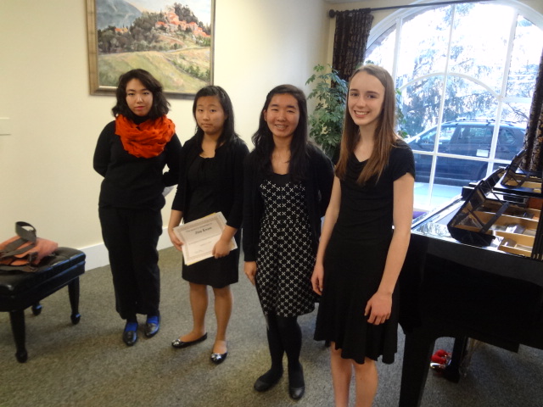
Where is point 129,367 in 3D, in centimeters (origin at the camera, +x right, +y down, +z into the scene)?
(-68, 79, 188)

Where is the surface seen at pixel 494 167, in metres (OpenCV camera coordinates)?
(2.51, -0.41, 4.40)

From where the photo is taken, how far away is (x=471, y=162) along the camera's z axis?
4523 mm

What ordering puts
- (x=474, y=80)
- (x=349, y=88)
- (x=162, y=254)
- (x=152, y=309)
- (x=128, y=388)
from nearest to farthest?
(x=349, y=88)
(x=128, y=388)
(x=152, y=309)
(x=162, y=254)
(x=474, y=80)

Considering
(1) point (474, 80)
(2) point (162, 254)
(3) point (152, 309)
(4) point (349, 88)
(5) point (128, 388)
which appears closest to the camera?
(4) point (349, 88)

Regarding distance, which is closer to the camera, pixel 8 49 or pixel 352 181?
pixel 352 181

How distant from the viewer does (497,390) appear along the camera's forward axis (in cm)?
183

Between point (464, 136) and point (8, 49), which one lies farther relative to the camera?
point (464, 136)

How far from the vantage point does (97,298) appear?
254cm

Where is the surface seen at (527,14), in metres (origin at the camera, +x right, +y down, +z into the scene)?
(2.58, -1.91, 3.94)

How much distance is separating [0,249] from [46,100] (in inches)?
42.3

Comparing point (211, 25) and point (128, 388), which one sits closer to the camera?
point (128, 388)

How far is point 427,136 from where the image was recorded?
15.6 ft

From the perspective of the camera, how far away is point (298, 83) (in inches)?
183

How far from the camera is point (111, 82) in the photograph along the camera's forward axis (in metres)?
2.83

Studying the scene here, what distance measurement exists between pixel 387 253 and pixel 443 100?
13.0 ft

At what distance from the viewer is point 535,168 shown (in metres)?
3.78

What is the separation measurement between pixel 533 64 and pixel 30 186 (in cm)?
467

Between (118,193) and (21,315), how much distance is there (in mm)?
726

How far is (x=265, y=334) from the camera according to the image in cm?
221

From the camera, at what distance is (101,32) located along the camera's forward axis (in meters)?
2.70

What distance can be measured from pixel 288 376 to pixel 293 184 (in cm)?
89

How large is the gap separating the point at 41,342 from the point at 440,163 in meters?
4.41
